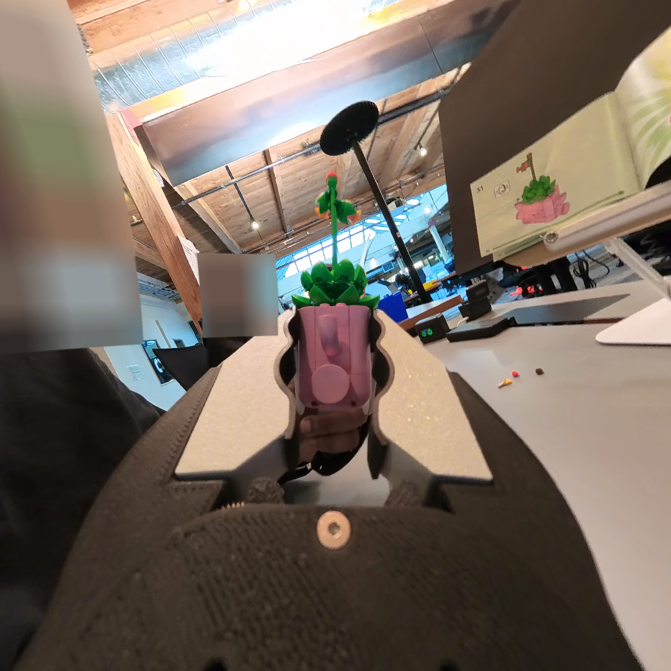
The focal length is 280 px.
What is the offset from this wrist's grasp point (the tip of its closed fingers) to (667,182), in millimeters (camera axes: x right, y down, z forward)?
(248, -100, 58)

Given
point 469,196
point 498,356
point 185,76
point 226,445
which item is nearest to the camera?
point 226,445

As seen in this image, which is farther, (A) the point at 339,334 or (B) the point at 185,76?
(B) the point at 185,76

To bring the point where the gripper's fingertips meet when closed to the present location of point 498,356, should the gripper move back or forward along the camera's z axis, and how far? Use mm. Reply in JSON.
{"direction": "forward", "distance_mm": 290}

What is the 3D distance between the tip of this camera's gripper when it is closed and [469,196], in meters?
0.334

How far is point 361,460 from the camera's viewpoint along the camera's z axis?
0.330 metres

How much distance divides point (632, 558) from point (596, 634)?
0.143 metres

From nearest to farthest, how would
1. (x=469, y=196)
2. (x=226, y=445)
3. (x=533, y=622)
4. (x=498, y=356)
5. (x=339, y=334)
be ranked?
(x=533, y=622)
(x=226, y=445)
(x=339, y=334)
(x=469, y=196)
(x=498, y=356)

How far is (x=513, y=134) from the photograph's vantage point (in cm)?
32.6

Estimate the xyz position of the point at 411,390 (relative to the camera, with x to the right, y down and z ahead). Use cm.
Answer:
(2.3, 1.7, 8.4)

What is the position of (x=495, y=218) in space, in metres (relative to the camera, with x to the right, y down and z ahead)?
(0.188, -0.138, 0.332)

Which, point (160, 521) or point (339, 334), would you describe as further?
point (339, 334)

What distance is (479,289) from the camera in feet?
2.496

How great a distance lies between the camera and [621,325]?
34.2 centimetres

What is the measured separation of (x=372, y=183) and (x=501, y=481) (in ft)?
6.627

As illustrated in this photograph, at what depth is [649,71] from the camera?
0.709 ft

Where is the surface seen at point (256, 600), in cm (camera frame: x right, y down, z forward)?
(-1.2, 4.0, 4.2)

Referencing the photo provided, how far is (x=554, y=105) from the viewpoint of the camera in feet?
0.944

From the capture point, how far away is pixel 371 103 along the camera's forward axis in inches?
65.15

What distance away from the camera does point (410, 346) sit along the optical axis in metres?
0.104

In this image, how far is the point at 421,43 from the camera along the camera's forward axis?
236.6 cm

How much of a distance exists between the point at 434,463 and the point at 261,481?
0.039m

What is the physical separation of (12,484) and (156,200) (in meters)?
2.299

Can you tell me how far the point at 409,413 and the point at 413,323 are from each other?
920 mm

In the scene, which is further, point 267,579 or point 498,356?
point 498,356

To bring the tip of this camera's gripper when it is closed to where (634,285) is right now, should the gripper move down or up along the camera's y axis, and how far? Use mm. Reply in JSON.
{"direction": "up", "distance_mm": 68}
